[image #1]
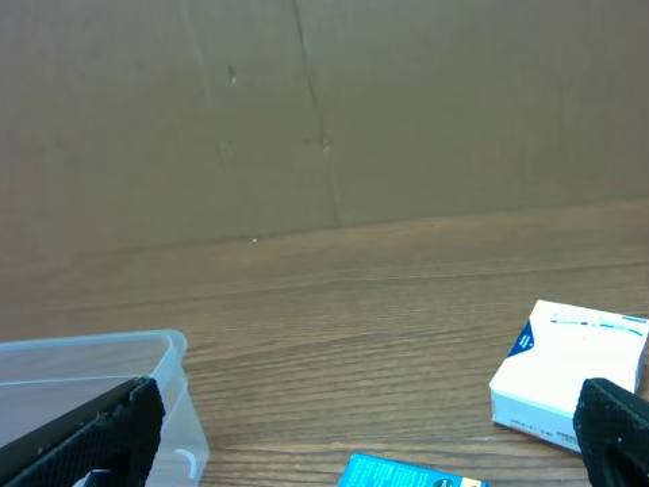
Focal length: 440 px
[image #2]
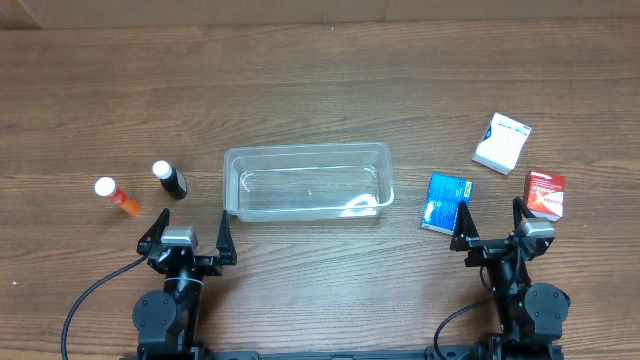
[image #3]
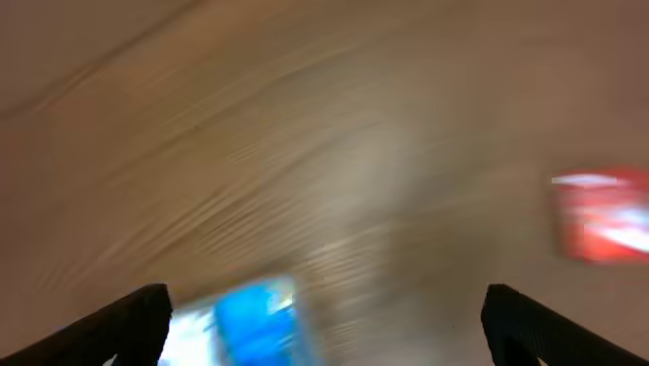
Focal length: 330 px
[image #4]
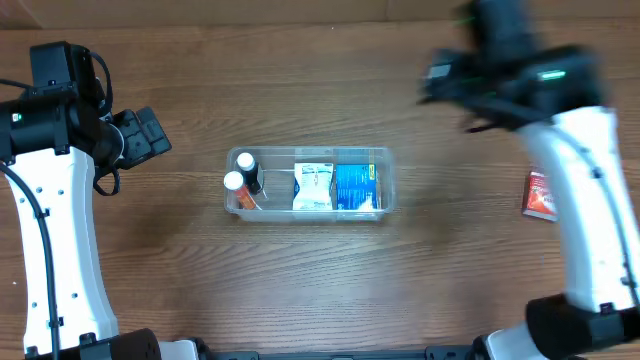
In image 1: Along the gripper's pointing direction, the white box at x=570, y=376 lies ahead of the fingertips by 6 inches.
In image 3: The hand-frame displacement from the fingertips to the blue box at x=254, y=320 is 3 inches left, 8 inches down and 7 inches forward.
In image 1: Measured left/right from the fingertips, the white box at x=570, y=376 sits 5 inches right.
